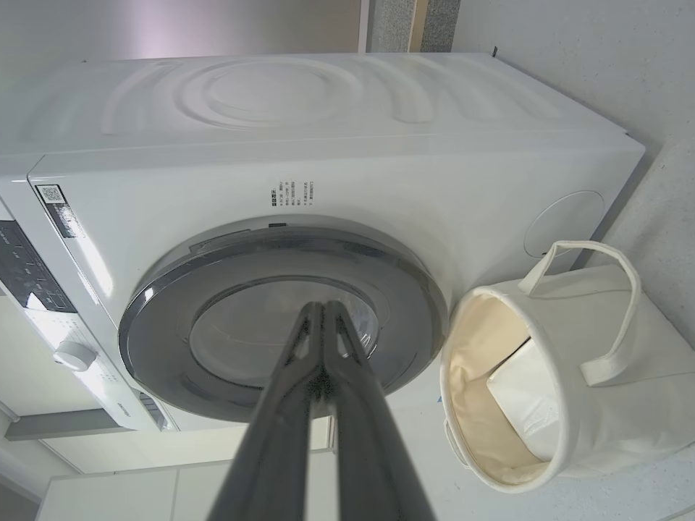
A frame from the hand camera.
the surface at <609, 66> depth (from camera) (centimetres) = 50
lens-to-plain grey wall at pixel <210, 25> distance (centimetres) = 100
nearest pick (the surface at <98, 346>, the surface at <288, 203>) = surface at <288, 203>
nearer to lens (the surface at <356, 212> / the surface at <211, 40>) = surface at <356, 212>
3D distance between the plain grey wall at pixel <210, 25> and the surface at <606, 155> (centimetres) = 106
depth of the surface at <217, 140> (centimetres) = 38
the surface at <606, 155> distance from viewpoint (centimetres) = 43
